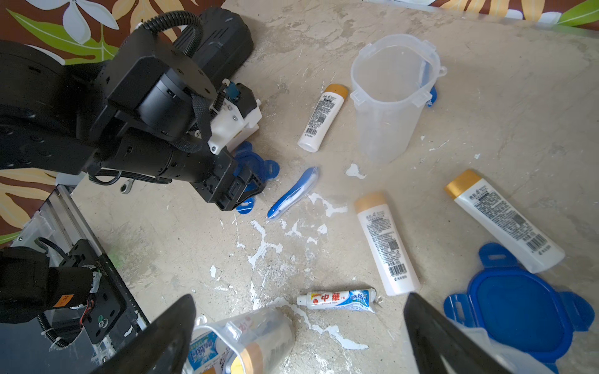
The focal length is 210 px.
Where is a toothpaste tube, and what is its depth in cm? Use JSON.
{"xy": [350, 300], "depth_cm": 26.5}
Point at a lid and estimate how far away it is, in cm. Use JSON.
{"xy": [531, 317], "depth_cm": 22.1}
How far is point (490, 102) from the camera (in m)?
0.308
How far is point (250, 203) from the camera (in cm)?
35.8
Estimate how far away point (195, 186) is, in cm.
29.6
